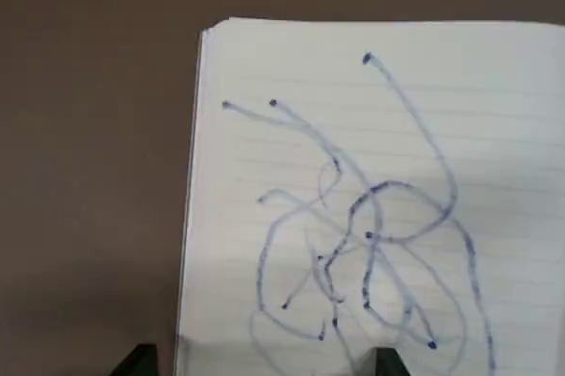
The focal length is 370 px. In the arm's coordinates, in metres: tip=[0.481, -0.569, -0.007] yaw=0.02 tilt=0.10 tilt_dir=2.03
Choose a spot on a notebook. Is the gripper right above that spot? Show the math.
Notebook: pixel (391, 188)
Where the gripper would land: (268, 351)
Gap right in the picture ~ 0.047 m
Gap up in the picture ~ 0.067 m
Picture right, in the arm's axes = (cos(yaw), sin(yaw)) = (cos(0.02), sin(0.02)) = (1.000, 0.020)
Picture up, in the arm's axes = (-sin(yaw), cos(yaw)) = (-0.020, 1.000)
Move = gap right * picture right + gap up * picture up = 0.047 * (1.000, 0.020) + 0.067 * (-0.020, 1.000) = (0.046, 0.068) m
Goal = tip + move = (0.481, -0.569) + (0.046, 0.068) = (0.527, -0.501) m
Distance to move = sqrt(0.046**2 + 0.068**2) = 0.082 m
Lined up (within 0.02 m)? 0.082 >= 0.02, so no
